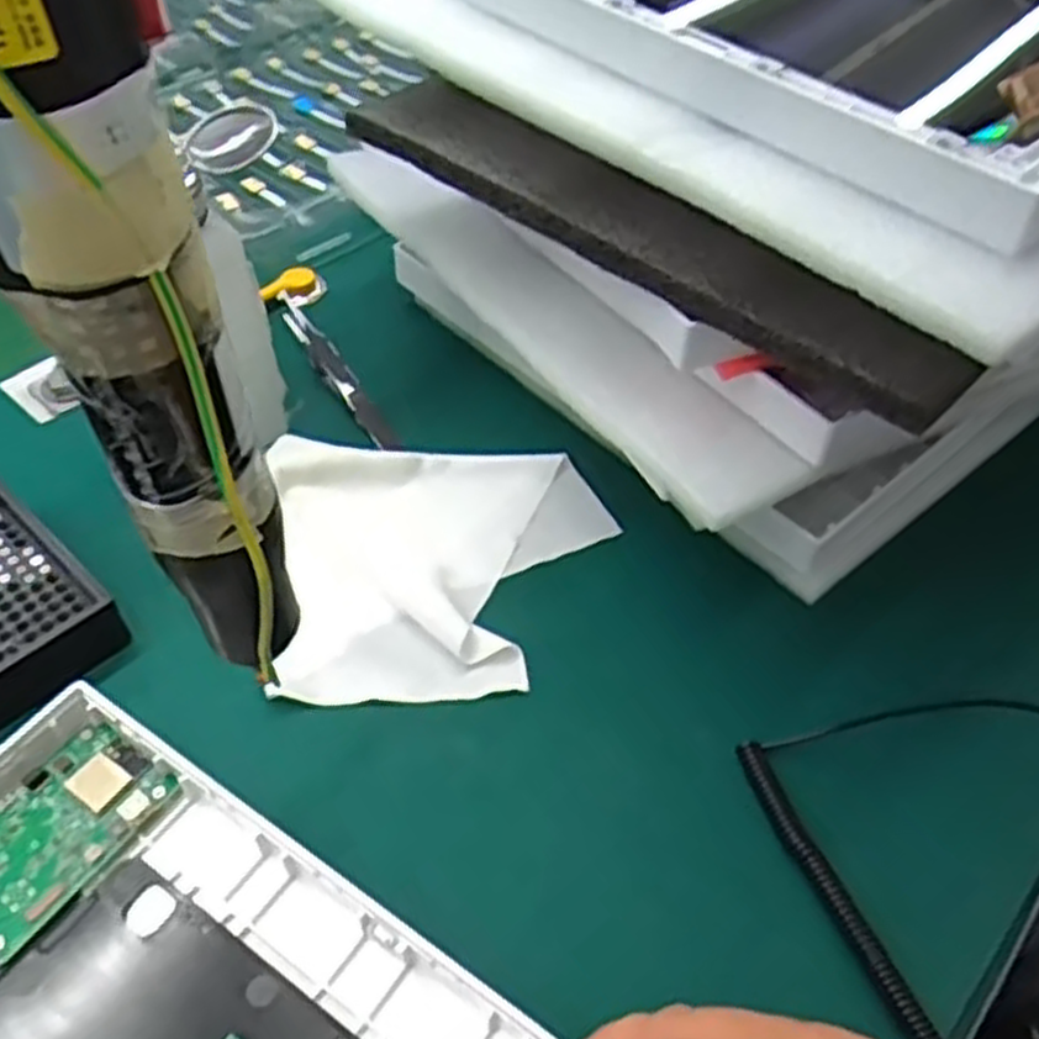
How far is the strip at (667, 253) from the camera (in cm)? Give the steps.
Edges: (381, 98), (956, 400)
Physical size ≈ 21.0 cm
Apparent size = √((956 − 381)² + (400 − 98)²) = 649 px
Focal length ≈ 990 px
Distance from the camera = focal length × physical size / apparent size = 990 × 21.0 / 649 = 32.0 cm
